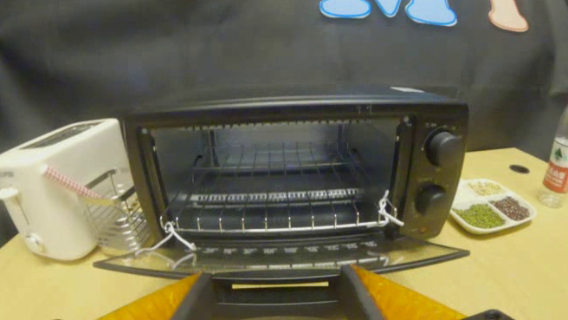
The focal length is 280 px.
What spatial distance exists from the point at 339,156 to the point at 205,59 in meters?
0.348

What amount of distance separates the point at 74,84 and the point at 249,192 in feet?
1.677

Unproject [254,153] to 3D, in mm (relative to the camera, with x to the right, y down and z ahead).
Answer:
(-57, -13, 540)

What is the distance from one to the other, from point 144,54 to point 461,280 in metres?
0.693

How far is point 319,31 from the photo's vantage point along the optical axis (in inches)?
20.34

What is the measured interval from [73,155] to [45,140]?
0.296 ft

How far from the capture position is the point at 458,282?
0.240 m

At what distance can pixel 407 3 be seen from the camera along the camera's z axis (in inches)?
19.94

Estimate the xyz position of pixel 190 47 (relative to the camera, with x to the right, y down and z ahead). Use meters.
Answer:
(-0.191, -0.263, 0.502)

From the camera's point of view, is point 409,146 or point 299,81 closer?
point 409,146

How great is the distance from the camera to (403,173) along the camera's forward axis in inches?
10.76

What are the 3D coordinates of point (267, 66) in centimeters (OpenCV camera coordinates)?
(-3.3, -21.5, 53.2)

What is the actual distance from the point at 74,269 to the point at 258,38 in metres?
0.565

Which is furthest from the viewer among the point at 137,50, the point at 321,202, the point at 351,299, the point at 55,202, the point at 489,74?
the point at 489,74

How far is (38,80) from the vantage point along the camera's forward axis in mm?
460

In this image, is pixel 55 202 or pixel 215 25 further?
pixel 215 25

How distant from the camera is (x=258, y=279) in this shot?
14.7 cm

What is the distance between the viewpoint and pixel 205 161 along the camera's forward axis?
0.467m

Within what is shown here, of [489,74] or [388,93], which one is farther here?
[489,74]

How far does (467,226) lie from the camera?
319 mm

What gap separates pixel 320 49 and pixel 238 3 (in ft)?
0.672

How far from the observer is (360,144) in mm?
410

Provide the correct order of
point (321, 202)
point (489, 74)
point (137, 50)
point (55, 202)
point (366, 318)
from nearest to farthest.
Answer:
point (366, 318)
point (55, 202)
point (321, 202)
point (137, 50)
point (489, 74)
